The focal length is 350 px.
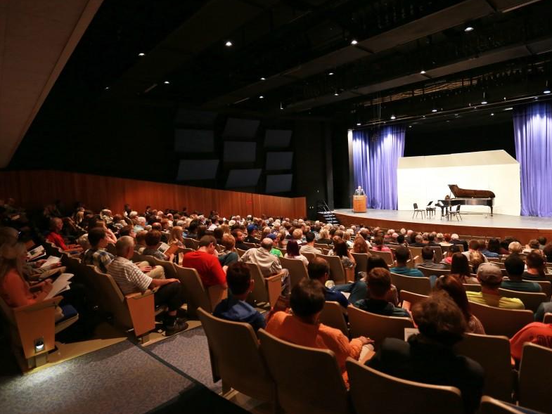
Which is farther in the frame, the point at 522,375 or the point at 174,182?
the point at 174,182

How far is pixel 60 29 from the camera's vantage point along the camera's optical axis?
8.94ft

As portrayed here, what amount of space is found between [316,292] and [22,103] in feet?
16.3

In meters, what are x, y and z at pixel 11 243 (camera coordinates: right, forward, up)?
(-2.51, 3.30, -0.35)

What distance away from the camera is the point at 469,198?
13764 mm

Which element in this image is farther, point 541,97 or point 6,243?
point 541,97

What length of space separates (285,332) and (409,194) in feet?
57.4

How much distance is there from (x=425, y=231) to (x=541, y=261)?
8.76 meters

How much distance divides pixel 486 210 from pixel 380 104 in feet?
21.8

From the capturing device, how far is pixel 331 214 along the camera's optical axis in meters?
17.1

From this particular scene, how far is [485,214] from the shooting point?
14785 millimetres

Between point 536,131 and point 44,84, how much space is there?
51.6ft

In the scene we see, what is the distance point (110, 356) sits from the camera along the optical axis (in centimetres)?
338

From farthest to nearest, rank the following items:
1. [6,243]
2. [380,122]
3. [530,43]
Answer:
[380,122] → [530,43] → [6,243]

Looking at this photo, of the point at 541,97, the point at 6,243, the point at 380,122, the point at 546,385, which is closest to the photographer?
the point at 546,385

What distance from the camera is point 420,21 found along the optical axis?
22.3ft

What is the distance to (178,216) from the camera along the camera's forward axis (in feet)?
34.1

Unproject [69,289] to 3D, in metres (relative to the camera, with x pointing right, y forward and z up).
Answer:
(-2.35, 3.99, -0.94)

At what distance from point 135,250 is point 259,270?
7.16ft

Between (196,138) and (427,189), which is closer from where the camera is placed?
(196,138)

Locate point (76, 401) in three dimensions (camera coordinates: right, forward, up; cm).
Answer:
(-152, 269, -148)

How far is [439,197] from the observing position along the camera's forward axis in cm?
1698

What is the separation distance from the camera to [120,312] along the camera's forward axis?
12.4 feet
